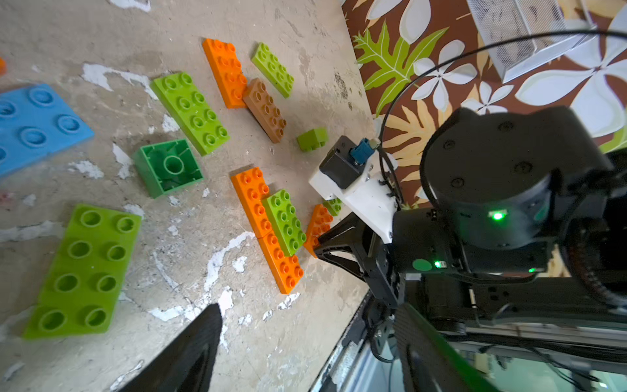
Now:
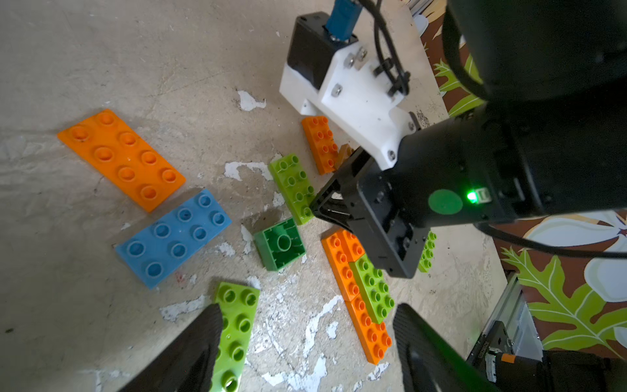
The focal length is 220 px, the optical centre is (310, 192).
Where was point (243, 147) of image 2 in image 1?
[114, 51]
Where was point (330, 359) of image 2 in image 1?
[237, 292]
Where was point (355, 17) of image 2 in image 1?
moved
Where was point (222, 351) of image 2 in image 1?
[80, 283]
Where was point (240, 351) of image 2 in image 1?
[110, 281]
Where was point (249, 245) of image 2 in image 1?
[127, 169]
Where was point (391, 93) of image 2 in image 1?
moved
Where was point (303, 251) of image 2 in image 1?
[200, 177]
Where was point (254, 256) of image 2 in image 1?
[135, 182]
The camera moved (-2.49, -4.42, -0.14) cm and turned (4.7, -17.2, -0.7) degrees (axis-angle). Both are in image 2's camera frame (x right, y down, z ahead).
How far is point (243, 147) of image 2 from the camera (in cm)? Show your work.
Match in image 1: (114, 51)
Lens distortion: small, but non-square pixels can throw off triangulation
Depth ≈ 20.5 cm
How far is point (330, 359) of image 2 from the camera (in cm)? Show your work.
Match in image 1: (237, 292)
Lens distortion: small, but non-square pixels can throw off triangulation
Depth ≈ 20.3 cm
